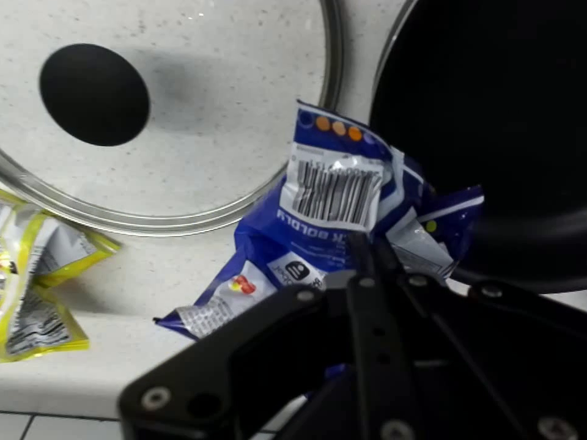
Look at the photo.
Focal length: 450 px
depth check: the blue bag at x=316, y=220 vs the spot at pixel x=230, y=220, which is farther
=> The spot at pixel x=230, y=220, I'd say.
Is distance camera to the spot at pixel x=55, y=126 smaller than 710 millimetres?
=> yep
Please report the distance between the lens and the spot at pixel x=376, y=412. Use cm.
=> 7.4 centimetres, roughly.
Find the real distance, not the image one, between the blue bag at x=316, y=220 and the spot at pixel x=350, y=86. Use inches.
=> 6.6 inches or so.
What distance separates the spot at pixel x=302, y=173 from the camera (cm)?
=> Its depth is about 16.5 centimetres.
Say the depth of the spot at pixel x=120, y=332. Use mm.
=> The depth is 463 millimetres.
